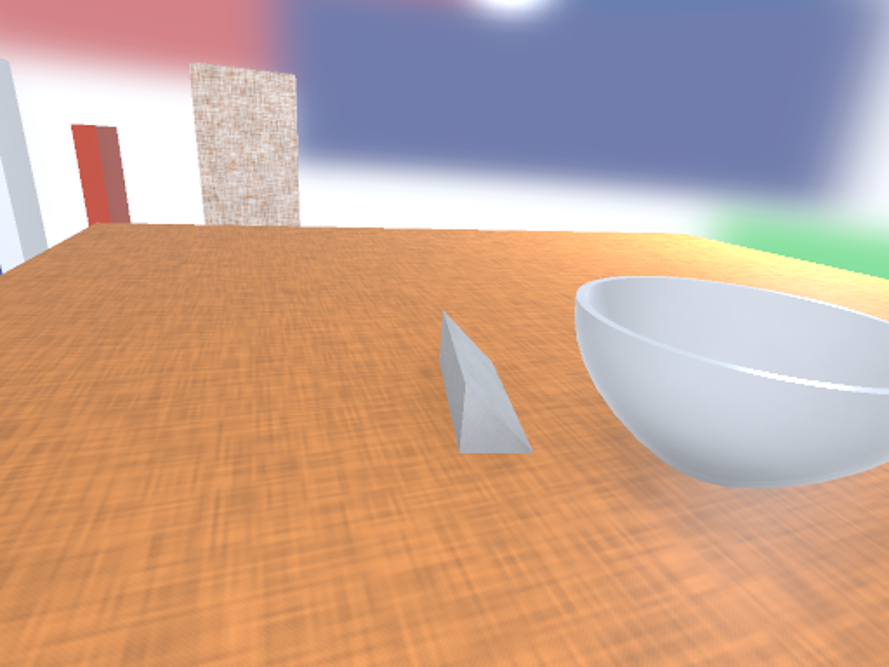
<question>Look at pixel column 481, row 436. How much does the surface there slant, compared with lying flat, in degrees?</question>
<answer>~90 degrees</answer>
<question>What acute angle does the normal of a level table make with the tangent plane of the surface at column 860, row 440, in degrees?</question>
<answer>~17 degrees</answer>
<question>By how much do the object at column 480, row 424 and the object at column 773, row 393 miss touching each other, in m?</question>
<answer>~0.042 m</answer>
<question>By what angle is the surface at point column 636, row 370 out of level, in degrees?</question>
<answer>~77 degrees</answer>
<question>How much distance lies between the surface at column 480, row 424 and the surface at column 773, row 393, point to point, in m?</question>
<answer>~0.116 m</answer>
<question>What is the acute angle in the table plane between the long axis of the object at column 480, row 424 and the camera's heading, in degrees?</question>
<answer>~7 degrees</answer>
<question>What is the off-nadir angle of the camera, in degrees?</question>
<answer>~70 degrees</answer>
